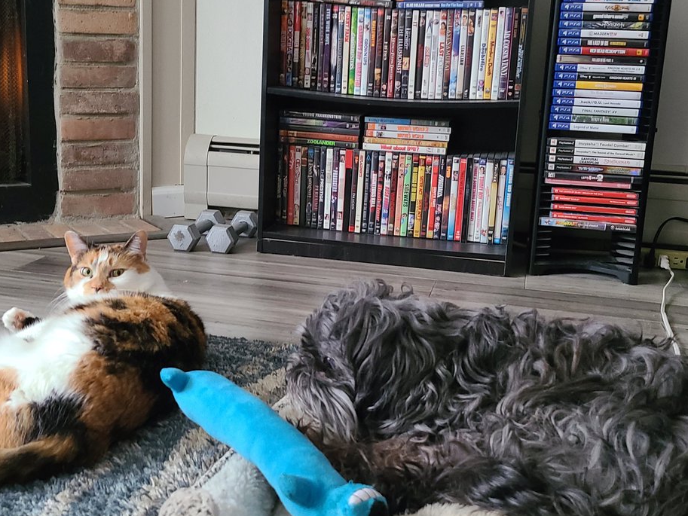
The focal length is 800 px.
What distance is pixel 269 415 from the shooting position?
1.01 m

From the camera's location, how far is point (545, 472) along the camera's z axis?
95cm

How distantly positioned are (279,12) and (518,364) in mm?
1707

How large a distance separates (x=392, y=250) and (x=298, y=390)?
4.23ft

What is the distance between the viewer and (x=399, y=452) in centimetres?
103

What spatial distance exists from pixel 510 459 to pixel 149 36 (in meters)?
2.16

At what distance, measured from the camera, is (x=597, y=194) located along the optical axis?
233 cm

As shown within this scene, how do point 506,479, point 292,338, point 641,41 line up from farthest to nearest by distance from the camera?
point 641,41 > point 292,338 > point 506,479

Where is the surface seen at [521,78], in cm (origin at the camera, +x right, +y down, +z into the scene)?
(51, -51, 228)

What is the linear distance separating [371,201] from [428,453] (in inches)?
61.9

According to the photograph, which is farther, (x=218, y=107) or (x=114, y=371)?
(x=218, y=107)

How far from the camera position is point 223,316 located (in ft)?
6.13

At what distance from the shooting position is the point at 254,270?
2.29m

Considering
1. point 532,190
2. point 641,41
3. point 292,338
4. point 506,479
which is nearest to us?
point 506,479

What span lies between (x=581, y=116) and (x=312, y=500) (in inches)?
67.8

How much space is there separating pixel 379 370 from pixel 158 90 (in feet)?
6.37

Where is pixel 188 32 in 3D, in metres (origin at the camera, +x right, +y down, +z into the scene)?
(-0.54, -0.79, 2.78)

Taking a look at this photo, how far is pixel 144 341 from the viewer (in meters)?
1.16

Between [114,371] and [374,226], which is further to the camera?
[374,226]

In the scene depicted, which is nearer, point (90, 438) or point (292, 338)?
point (90, 438)

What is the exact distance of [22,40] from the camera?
252 cm

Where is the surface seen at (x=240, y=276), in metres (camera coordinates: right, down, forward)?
(-0.29, 0.05, 2.23)

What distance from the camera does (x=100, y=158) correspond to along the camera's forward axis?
2.69m
